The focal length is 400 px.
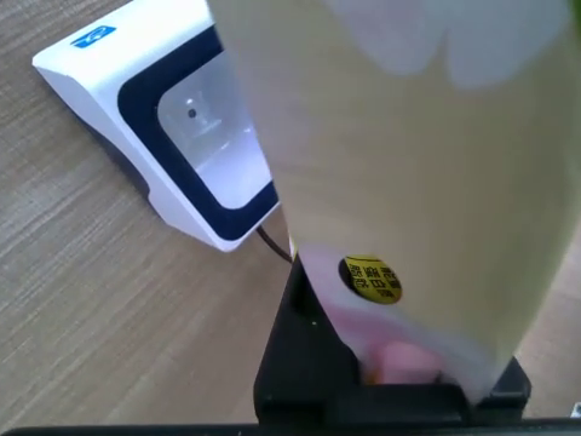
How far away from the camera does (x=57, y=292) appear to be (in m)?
0.220

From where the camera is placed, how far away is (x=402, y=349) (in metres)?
0.066

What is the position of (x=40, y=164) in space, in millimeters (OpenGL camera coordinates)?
(-117, 25, -197)

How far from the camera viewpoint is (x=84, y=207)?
21.5cm

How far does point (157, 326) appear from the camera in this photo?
10.46 inches

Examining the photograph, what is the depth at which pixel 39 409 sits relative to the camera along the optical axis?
23.2 cm

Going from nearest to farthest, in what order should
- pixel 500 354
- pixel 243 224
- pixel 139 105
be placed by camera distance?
pixel 500 354 < pixel 139 105 < pixel 243 224

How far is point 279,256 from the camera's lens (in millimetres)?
318

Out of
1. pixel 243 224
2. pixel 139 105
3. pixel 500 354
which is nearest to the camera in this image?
pixel 500 354

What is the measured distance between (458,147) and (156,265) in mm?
236

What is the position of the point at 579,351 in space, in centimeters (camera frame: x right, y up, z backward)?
(26.2, -12.2, -33.4)

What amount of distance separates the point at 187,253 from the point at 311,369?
0.673ft

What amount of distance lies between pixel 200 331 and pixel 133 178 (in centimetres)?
12.6

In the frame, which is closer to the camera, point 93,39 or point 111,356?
point 93,39

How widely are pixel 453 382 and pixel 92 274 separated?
0.701 ft

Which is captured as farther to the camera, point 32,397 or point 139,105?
point 32,397

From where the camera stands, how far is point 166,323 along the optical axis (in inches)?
10.60

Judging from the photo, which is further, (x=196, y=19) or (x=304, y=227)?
(x=196, y=19)

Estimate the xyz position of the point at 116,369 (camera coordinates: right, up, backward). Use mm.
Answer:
(-107, -95, -256)

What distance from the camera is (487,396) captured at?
6.3cm

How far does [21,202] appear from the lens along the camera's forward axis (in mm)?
197

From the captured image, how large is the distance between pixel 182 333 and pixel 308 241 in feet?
0.803
